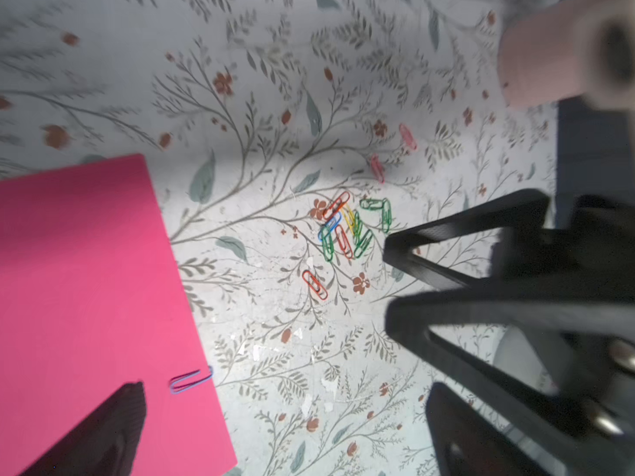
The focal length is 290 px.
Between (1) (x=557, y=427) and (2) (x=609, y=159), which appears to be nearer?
(1) (x=557, y=427)

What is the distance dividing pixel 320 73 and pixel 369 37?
0.061 metres

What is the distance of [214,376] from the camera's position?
193mm

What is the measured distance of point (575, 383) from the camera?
100 millimetres

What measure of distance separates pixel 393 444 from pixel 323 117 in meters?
0.299

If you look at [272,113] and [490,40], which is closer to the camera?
[272,113]

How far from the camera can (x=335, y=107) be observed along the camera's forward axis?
0.231 meters

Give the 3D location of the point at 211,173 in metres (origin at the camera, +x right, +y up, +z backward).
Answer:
(-0.069, 0.039, -0.179)

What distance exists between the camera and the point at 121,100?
147mm

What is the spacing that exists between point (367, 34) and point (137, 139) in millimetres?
197

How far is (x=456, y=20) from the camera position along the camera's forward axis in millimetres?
305

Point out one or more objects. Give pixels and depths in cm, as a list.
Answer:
- blue paperclip (191, 379): 18.4 cm

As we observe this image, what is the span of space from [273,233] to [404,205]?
137 mm

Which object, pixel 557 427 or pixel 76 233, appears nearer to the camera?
pixel 557 427

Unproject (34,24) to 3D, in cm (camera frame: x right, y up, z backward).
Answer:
(-13.8, 9.8, -12.3)

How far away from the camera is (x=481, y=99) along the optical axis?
1.118 ft

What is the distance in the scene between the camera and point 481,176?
0.354 meters

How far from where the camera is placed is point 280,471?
0.231 meters
